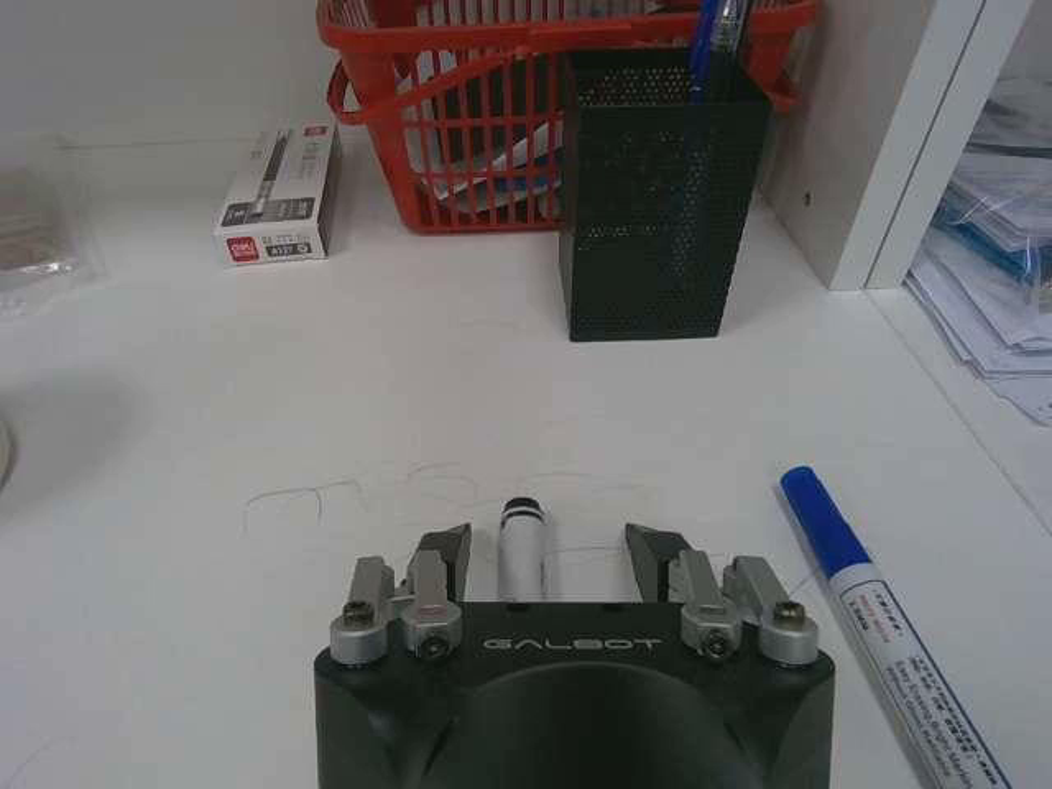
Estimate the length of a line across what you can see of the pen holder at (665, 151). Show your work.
Physical span ~ 13.0 cm
Endpoints: (662, 339), (667, 48)
Span in pixels = sqrt((667 - 662)**2 + (339 - 48)**2) = 291 px
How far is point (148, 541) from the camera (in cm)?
23.5
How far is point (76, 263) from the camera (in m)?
0.353
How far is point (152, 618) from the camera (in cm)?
21.3
